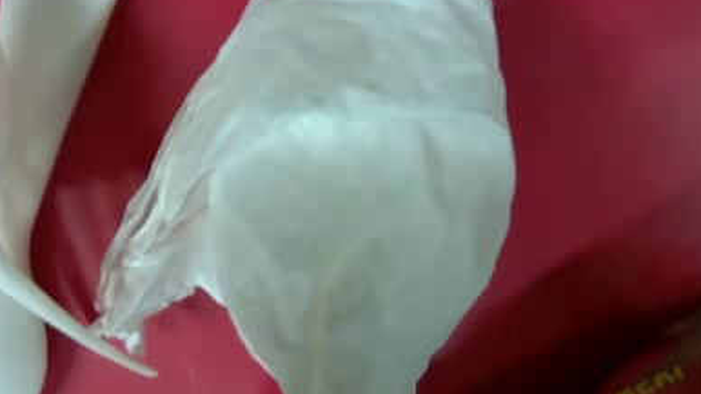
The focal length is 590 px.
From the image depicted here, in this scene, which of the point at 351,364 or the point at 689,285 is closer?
the point at 351,364

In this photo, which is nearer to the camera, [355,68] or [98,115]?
[355,68]

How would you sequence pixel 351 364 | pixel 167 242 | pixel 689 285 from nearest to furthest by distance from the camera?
pixel 351 364
pixel 167 242
pixel 689 285

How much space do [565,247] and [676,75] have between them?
0.04m

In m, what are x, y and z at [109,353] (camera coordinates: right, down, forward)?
(-0.046, 0.030, 0.112)

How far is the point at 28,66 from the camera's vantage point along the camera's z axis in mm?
96

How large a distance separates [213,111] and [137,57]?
0.03m

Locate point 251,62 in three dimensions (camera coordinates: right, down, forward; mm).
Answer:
(-14, -18, 82)

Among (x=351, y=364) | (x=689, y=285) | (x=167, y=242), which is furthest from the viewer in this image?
(x=689, y=285)

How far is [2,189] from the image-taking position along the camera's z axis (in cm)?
10.0

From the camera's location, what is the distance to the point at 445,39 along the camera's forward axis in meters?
0.08

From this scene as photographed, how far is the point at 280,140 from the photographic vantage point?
7.5 centimetres

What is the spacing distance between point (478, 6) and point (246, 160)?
0.127 feet

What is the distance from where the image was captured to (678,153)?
112 mm

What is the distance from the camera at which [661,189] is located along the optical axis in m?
0.11

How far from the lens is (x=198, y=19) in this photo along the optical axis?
100 mm

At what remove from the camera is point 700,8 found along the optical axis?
0.341 feet

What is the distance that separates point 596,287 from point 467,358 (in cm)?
3.0

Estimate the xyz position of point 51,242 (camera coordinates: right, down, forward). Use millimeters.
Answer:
(-55, 8, 110)

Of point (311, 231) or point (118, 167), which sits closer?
point (311, 231)

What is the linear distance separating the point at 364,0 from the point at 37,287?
7.4cm

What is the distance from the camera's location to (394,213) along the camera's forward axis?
75 mm
